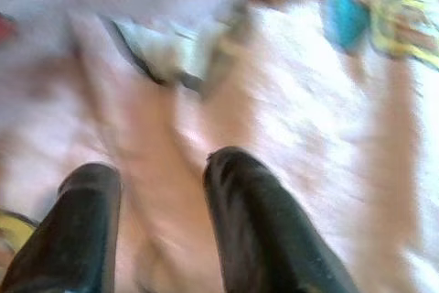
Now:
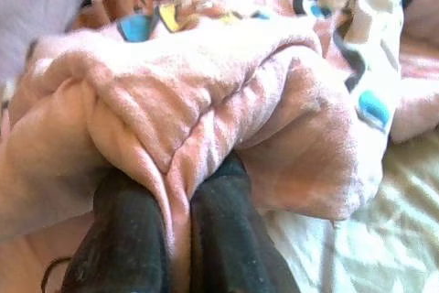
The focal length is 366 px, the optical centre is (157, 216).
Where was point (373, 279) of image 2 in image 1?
out of view
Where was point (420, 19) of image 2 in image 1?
out of view
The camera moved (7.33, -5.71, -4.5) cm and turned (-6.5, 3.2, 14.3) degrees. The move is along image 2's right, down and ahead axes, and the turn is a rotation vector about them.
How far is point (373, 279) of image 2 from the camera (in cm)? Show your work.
Same point in image 1: out of view, so can't triangulate
Depth ≈ 28.9 cm
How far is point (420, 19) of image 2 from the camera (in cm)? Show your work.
Same point in image 1: out of view, so can't triangulate
Depth ≈ 31.6 cm
